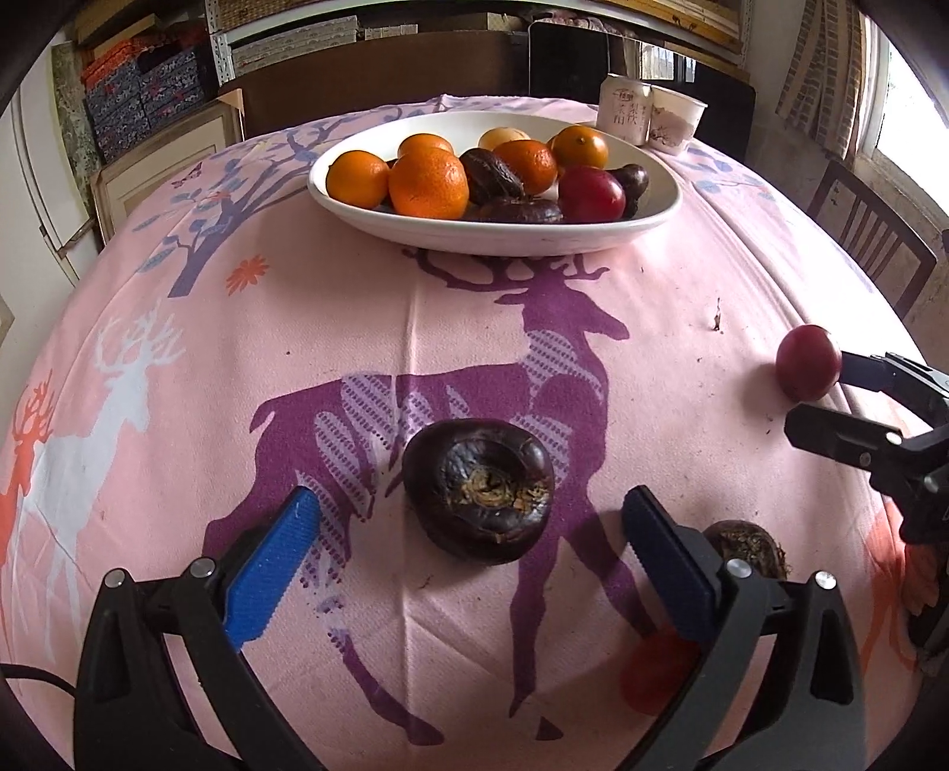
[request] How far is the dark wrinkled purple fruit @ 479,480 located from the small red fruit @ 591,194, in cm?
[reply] About 15.3 cm apart.
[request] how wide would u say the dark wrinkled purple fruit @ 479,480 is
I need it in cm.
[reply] It measures about 4.1 cm.
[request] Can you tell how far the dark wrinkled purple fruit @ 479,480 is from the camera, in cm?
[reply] Approximately 9.8 cm.
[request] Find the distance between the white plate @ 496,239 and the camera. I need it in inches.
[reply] About 5.6 in.
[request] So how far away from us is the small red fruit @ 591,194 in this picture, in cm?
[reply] Depth: 16.1 cm.
